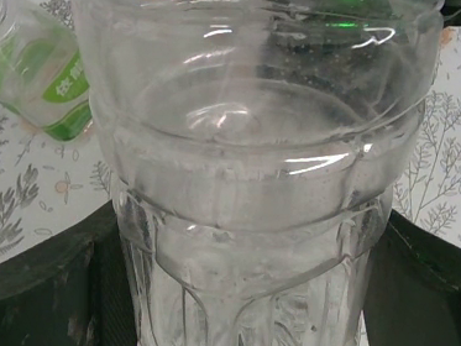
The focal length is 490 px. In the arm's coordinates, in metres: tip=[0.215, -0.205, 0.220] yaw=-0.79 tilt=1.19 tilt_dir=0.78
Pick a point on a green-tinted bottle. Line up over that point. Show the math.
Green-tinted bottle: pixel (22, 54)
Spot straight below the gripper: (255, 254)
Gap right in the image ≈ -0.124 m
Gap up in the image ≈ 0.093 m
Image right, in the arm's axes = (cos(yaw), sin(yaw)) = (cos(-0.79), sin(-0.79)) = (0.704, -0.710)
Image up, in the arm's axes = (-sin(yaw), cos(yaw)) = (0.710, 0.704)
Move = gap right × image right + gap up × image up = -0.124 × (0.704, -0.710) + 0.093 × (0.710, 0.704) = (-0.021, 0.154) m
New position = tip + move = (0.215, -0.205) + (-0.021, 0.154) = (0.194, -0.051) m
Length of the move = √((-0.021)² + 0.154²) = 0.155 m
Lined up before moving (within 0.02 m)? 0.155 ≥ 0.02, so no
